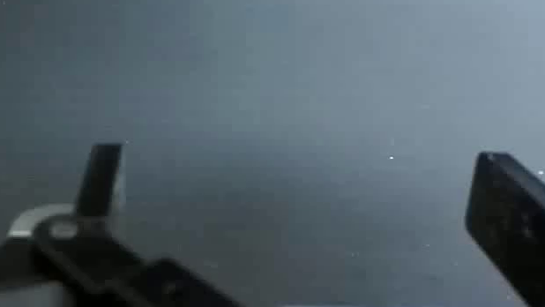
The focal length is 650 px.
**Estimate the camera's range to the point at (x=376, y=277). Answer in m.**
0.618

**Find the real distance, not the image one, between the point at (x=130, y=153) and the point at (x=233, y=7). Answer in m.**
0.166

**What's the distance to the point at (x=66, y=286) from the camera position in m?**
0.103

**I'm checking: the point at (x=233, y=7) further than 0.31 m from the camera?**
Yes

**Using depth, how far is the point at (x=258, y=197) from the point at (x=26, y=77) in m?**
0.247

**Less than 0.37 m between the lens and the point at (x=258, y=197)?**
No

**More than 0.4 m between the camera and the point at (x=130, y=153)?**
Yes

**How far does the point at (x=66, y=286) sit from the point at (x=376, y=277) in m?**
0.537

